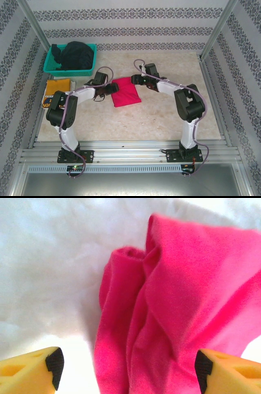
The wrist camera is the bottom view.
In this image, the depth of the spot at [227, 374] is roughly 6.6 centimeters.
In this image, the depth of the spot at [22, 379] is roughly 6.1 centimeters.
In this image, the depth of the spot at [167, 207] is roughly 15.7 centimeters.
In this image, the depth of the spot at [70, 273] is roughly 11.7 centimeters.
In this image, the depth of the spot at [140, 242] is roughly 14.4 centimeters.
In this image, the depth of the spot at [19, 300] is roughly 10.3 centimeters.
